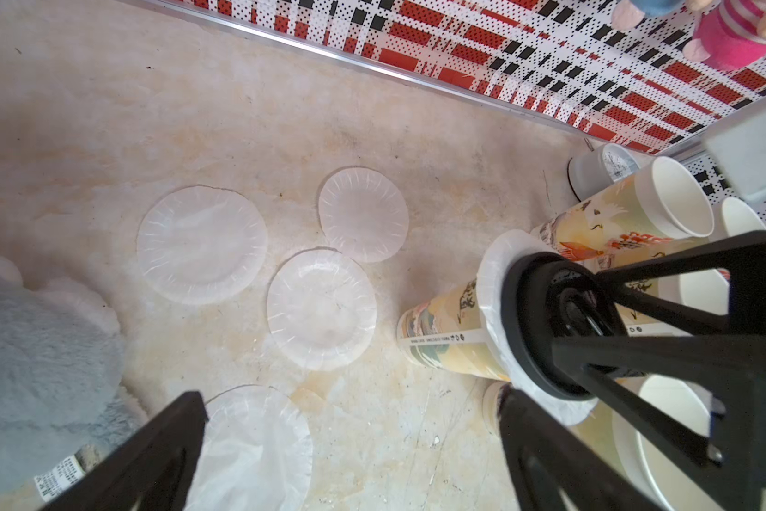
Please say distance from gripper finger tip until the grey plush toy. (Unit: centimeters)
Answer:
20.2cm.
